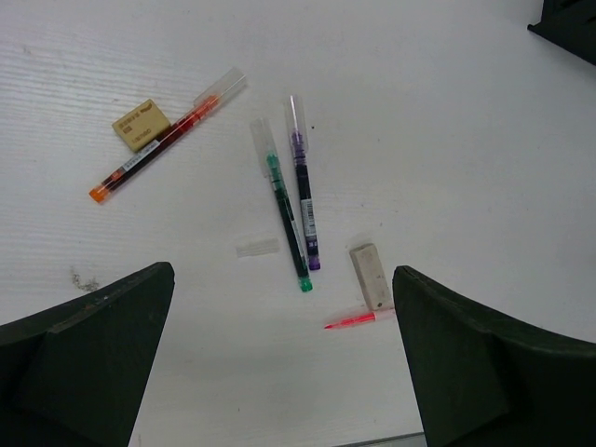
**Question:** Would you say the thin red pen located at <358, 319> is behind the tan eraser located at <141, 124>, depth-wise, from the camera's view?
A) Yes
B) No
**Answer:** A) Yes

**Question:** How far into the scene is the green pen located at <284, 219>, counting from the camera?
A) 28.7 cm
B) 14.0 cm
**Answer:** A) 28.7 cm

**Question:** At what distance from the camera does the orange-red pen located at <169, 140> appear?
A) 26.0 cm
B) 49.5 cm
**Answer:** A) 26.0 cm

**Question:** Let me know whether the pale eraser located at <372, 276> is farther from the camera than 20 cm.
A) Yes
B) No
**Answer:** A) Yes

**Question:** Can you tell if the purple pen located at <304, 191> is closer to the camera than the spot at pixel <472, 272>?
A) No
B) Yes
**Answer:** B) Yes

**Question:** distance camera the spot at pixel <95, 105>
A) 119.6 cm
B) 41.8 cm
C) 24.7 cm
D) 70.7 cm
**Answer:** C) 24.7 cm

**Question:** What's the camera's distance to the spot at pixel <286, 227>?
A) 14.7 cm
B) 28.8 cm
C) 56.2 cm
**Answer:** B) 28.8 cm

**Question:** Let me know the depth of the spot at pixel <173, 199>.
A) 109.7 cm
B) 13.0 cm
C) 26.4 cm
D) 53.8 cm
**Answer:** C) 26.4 cm

